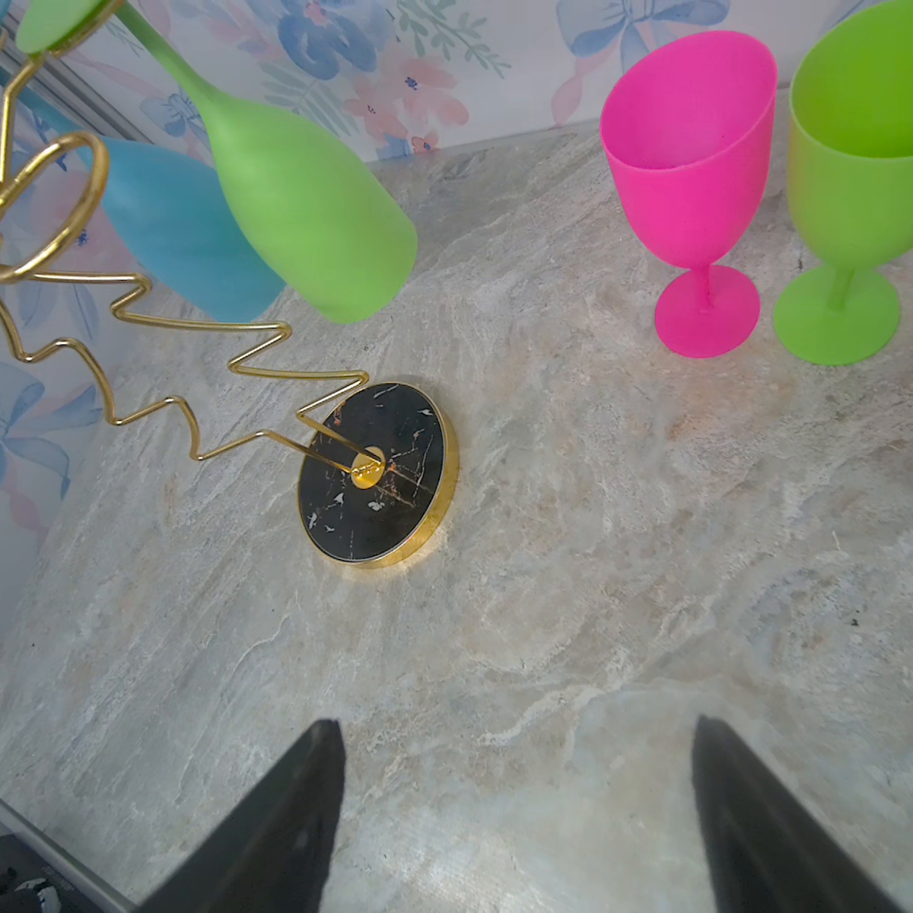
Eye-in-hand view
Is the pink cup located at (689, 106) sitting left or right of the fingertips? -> right
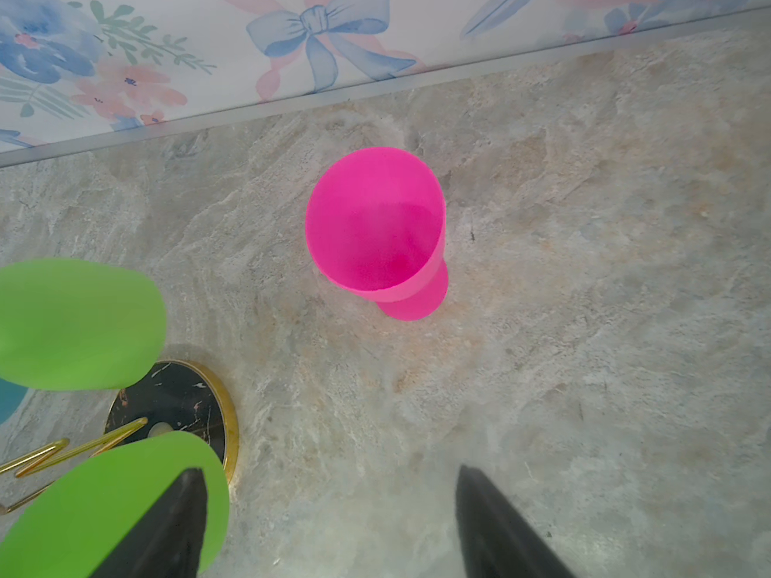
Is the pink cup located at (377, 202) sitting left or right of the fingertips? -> right
